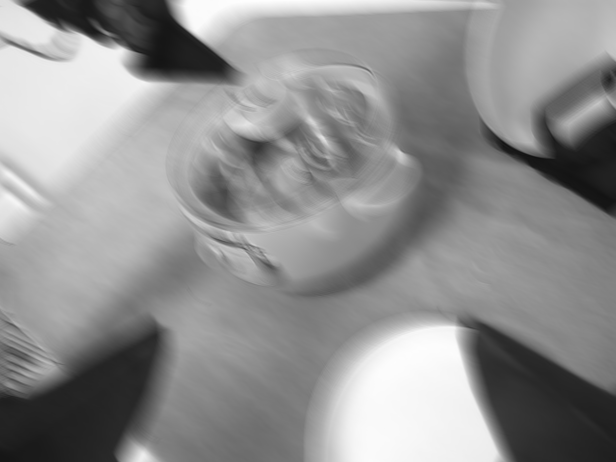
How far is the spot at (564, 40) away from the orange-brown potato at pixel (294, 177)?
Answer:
~30.8cm
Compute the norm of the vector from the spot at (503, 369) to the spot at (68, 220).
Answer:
~80.0cm
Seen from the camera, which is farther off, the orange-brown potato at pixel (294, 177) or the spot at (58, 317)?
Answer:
the spot at (58, 317)
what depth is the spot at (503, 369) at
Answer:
~10.1cm
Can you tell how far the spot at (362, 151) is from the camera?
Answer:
~52.1cm
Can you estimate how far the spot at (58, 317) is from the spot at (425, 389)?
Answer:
~51.3cm
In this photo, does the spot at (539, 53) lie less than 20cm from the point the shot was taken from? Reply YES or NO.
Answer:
NO
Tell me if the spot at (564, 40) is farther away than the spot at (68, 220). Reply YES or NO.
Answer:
NO
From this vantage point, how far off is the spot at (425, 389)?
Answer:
~37.5cm
